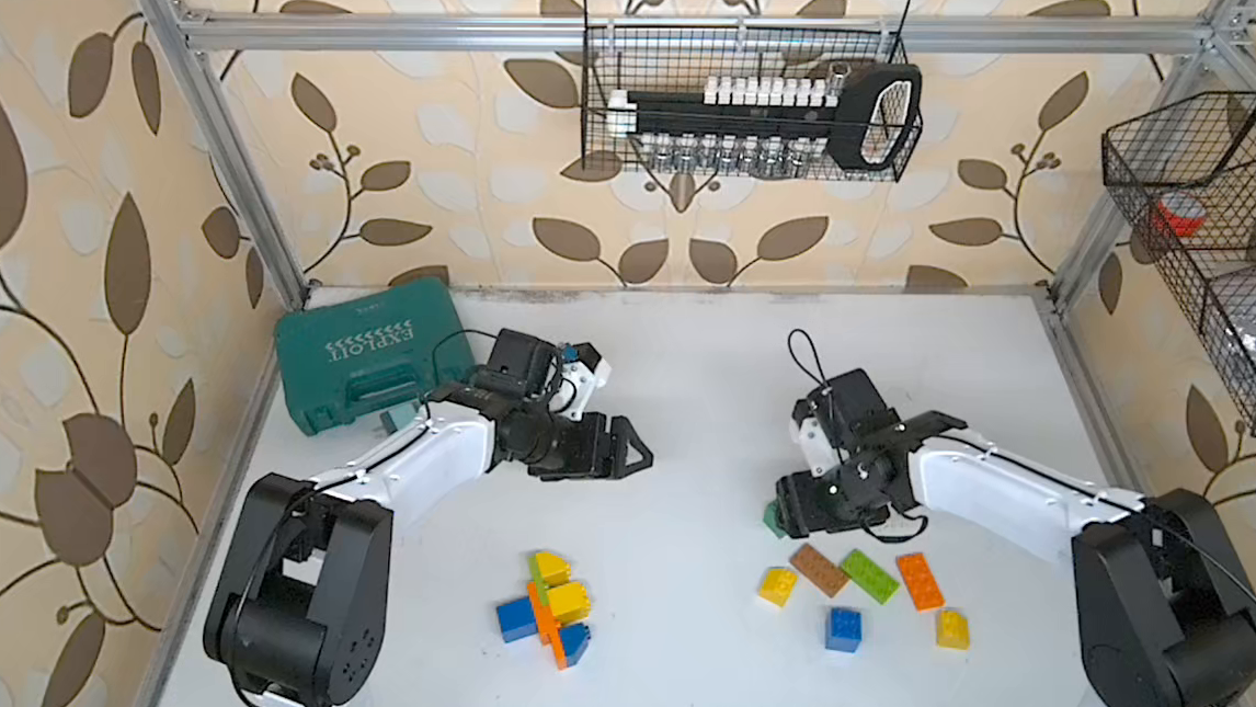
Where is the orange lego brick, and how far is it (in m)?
(550, 628), 0.874 m
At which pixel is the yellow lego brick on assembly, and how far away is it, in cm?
(570, 602), 89.6 cm
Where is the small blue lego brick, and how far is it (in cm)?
(517, 619), 88.7 cm
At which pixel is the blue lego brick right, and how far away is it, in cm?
(842, 626), 86.8 cm
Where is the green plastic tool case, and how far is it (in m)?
(345, 363), 1.089 m
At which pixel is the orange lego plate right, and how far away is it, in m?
(925, 591), 0.922 m
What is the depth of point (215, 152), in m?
1.040
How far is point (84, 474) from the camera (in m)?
0.802
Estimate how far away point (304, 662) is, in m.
0.485
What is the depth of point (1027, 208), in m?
1.142
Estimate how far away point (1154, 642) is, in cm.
47.6
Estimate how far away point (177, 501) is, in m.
0.975
